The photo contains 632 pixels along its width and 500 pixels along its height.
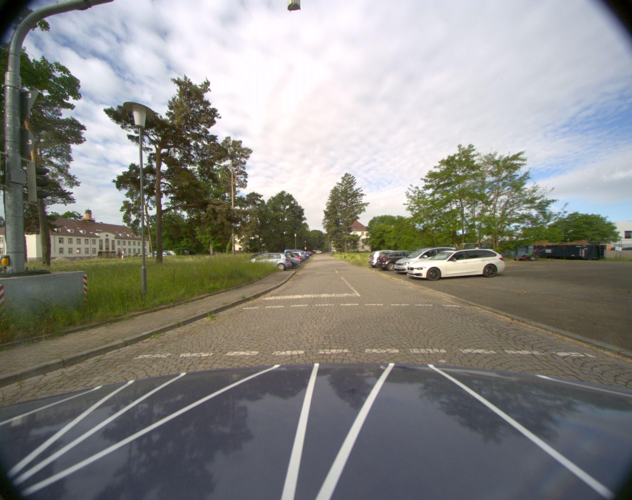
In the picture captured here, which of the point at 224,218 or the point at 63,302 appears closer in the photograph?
the point at 63,302

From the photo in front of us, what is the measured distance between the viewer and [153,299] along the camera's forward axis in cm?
627

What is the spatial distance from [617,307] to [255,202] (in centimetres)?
6685

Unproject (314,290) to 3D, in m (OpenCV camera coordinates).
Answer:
(-0.12, 1.57, 9.22)

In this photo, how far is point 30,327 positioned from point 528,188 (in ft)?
94.6

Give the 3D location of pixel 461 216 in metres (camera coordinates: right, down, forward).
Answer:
(12.59, -3.16, 19.34)

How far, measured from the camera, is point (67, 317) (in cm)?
455

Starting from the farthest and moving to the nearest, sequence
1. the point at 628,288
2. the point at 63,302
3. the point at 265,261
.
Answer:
1. the point at 265,261
2. the point at 628,288
3. the point at 63,302

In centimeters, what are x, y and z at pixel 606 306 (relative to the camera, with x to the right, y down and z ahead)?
(762, 141, 585)

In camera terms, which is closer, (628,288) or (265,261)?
(628,288)

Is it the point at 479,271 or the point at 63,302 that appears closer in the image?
the point at 63,302

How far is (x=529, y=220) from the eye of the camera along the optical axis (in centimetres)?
1728

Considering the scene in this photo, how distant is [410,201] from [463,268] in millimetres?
10162

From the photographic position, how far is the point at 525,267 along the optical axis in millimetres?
14420

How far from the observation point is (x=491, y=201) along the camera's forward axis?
2022cm

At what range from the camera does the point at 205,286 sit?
8.07 metres

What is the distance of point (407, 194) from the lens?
21.6 meters

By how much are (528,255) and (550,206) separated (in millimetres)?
4816

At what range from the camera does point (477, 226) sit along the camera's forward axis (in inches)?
858

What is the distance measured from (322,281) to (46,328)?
374 inches

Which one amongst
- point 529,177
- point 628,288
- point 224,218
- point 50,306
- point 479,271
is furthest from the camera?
point 529,177

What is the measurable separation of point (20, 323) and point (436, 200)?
24.4 m

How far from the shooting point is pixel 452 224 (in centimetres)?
1753
